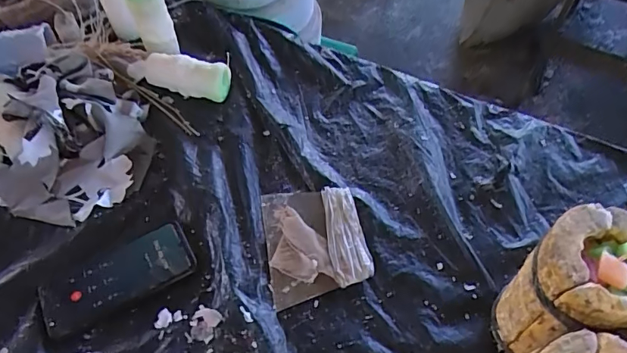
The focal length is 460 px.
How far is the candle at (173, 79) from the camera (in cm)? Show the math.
Edges: (127, 65), (230, 86)
Real size across the line of sight ≈ 14.7 cm
Size in the image = √((230 - 127)² + (86 - 65)²) = 105 px
Depth = focal length · real size / size in the image = 460 · 14.7 / 105 = 64.4 cm
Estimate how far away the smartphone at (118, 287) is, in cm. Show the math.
Edges: (42, 317), (188, 244)
Real size across the line of sight ≈ 17.7 cm
Size in the image = √((188 - 42)² + (317 - 244)²) = 163 px
Depth = focal length · real size / size in the image = 460 · 17.7 / 163 = 50.0 cm
